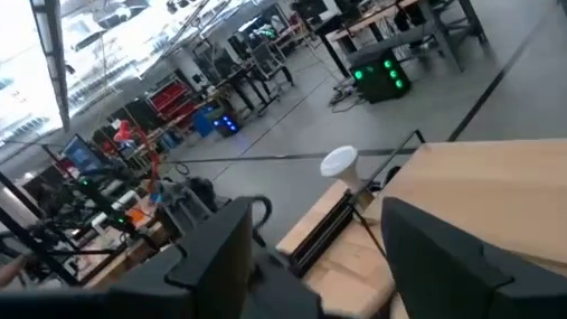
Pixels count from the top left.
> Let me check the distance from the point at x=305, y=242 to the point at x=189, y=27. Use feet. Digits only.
15.8
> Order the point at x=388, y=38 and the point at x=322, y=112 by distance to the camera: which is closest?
point at x=388, y=38
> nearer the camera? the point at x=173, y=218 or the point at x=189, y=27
point at x=173, y=218
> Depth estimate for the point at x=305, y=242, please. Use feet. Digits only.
3.0
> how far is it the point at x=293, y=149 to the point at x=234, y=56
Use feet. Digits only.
6.8
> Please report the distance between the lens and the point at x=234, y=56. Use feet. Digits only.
17.5
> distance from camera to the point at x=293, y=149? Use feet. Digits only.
13.3
